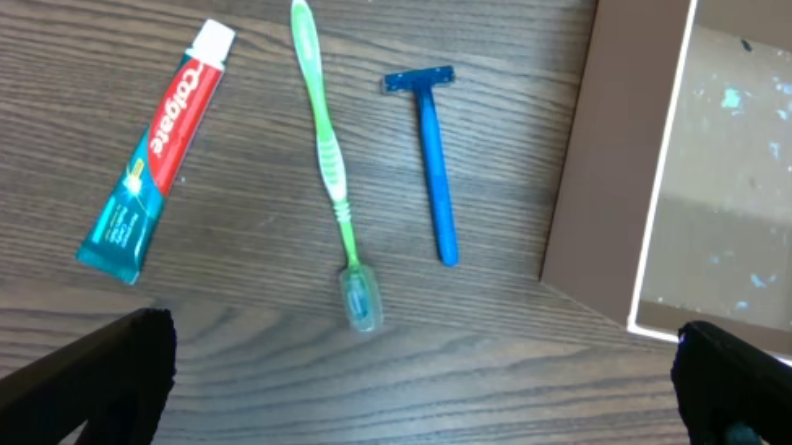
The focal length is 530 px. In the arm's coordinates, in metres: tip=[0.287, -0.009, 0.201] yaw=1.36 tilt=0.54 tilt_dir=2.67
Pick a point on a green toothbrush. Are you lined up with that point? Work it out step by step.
Green toothbrush: at (361, 293)
Spot straight below the gripper: (362, 234)
Error right in the picture ≈ -0.002 m
Error up in the picture ≈ -0.029 m
Picture right, in the arm's axes = (cos(yaw), sin(yaw)) = (cos(1.36), sin(1.36)) = (0.209, 0.978)
Picture up, in the arm's axes = (-sin(yaw), cos(yaw)) = (-0.978, 0.209)
Move = error right × picture right + error up × picture up = -0.002 × (0.209, 0.978) + (-0.029) × (-0.978, 0.209) = (0.028, -0.008) m
Goal = tip + move = (0.287, -0.009) + (0.028, -0.008) = (0.315, -0.017) m
Length of the move = √(0.028² + (-0.008)²) = 0.029 m
Lined up (within 0.02 m)? 0.029 ≥ 0.02, so no
